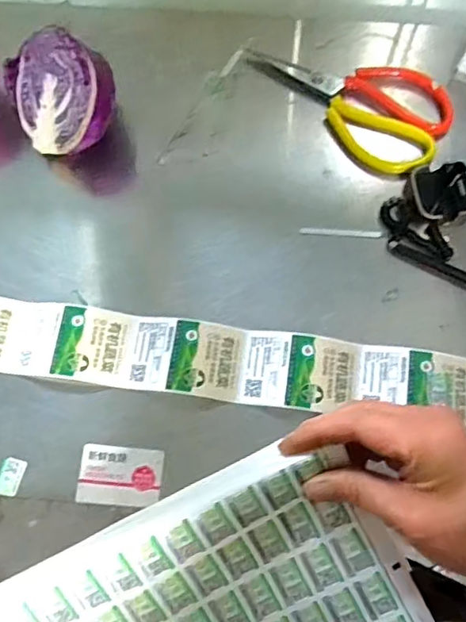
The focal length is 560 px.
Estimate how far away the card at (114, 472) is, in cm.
41.2
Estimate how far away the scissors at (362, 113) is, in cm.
49.5
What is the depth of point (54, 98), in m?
0.45
